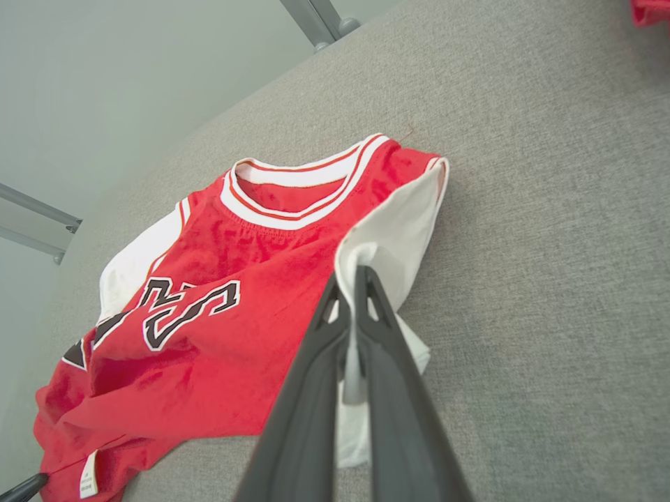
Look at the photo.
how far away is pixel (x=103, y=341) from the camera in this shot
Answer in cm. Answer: 24.4
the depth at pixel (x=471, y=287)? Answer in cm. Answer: 16.5
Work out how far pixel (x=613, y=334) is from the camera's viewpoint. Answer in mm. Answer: 130
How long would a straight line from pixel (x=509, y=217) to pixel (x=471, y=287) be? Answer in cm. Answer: 3.9
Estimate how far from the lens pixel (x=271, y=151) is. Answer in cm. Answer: 30.9
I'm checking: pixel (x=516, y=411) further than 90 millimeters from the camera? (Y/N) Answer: Y
